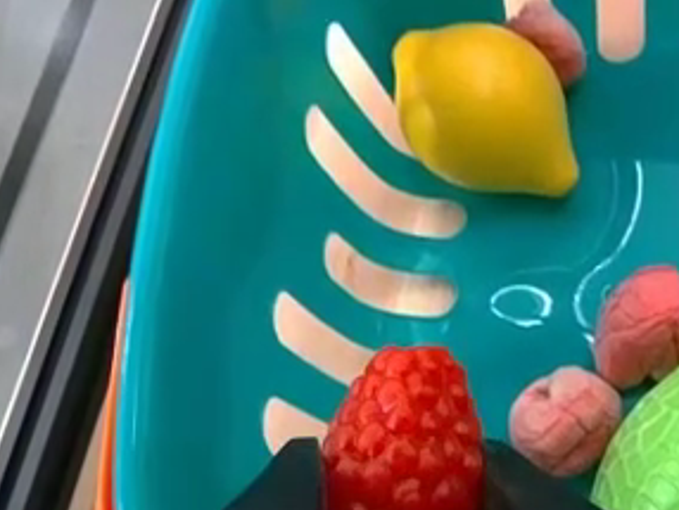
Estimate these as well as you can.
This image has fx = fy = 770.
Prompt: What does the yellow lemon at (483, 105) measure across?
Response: 4.4 cm

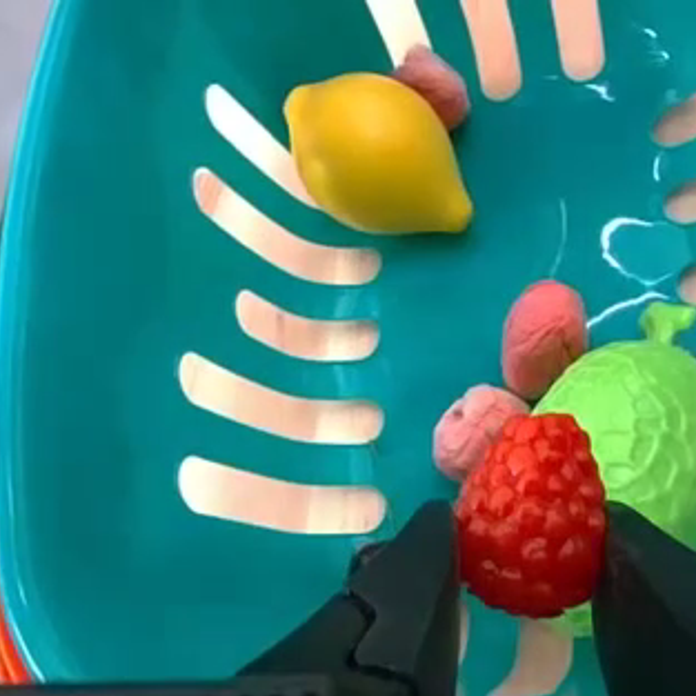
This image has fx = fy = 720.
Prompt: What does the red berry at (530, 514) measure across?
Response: 2.0 cm

